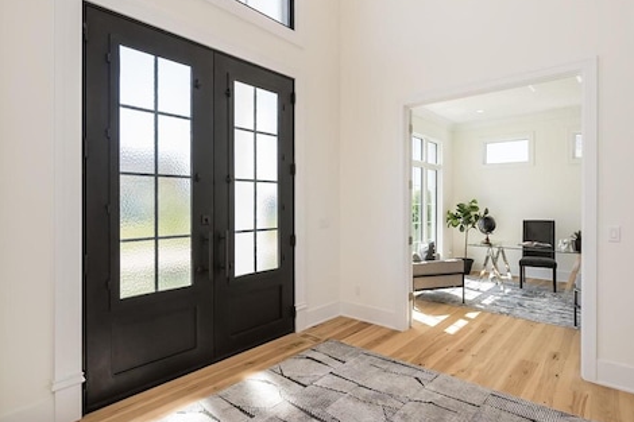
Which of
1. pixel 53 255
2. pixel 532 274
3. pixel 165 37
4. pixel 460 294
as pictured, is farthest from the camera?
pixel 532 274

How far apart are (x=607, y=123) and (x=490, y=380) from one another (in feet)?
6.96

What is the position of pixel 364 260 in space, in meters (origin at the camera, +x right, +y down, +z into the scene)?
(0.56, 0.56, 4.03)

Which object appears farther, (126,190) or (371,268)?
(371,268)

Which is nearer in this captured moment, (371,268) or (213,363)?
(213,363)

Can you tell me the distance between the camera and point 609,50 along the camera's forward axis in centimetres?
239

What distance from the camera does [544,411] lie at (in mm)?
2153

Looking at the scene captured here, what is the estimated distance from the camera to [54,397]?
2349 millimetres

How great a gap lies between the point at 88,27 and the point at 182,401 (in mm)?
2502

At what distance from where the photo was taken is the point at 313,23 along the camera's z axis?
3.93 metres

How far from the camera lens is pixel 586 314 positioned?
254 centimetres

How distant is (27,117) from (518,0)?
3655mm

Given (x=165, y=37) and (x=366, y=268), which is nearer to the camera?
(x=165, y=37)

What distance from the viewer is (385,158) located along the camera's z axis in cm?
380

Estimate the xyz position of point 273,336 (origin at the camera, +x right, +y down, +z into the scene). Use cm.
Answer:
(-39, 120, 356)

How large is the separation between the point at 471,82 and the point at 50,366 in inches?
148

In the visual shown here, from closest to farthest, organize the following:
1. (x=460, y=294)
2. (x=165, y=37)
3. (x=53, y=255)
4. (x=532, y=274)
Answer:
(x=53, y=255) < (x=165, y=37) < (x=460, y=294) < (x=532, y=274)

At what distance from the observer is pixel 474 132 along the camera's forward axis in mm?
7147

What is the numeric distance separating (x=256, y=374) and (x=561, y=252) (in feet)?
17.5

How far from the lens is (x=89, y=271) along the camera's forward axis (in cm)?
248

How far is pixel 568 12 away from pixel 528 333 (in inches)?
117

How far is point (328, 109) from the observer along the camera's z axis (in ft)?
13.4

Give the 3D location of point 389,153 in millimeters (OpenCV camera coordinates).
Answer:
(792, -625, 3769)
